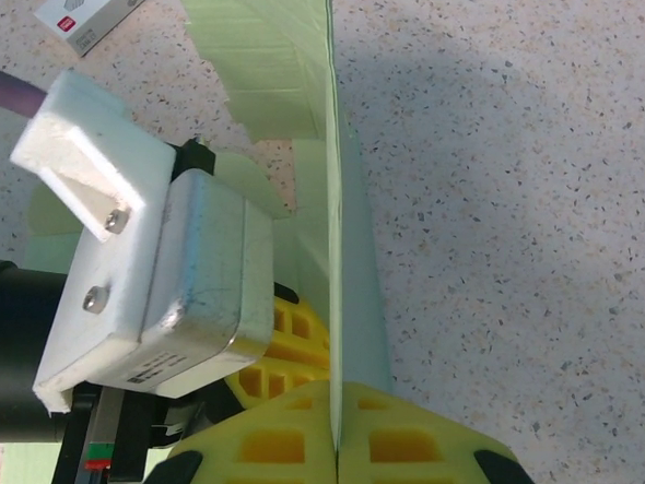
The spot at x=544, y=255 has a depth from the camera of 211 mm.
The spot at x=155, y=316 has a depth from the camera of 84 mm.
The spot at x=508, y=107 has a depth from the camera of 234 mm.
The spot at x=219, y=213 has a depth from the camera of 95 mm.
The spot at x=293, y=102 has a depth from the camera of 202 mm.
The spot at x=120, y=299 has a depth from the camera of 85 mm.
